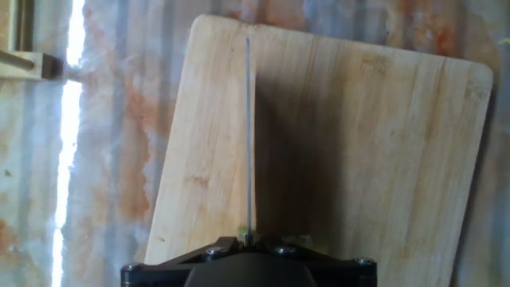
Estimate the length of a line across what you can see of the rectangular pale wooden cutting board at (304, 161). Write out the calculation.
Physical size ~ 23.3 cm
Opposite edges: (169, 137), (467, 190)
Size in the image = sqrt((467 - 169)**2 + (190 - 137)**2) = 303 px
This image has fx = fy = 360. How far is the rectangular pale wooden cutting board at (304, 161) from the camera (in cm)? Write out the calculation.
Distance = focal length * physical size / size in the image = 360 * 23.3 / 303 = 27.7 cm
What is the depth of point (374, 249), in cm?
27.9
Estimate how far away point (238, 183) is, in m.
0.283
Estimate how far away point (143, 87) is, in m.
0.307
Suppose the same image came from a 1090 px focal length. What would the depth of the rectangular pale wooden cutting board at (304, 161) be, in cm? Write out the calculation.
Distance = focal length * physical size / size in the image = 1090 * 23.3 / 303 = 83.8 cm
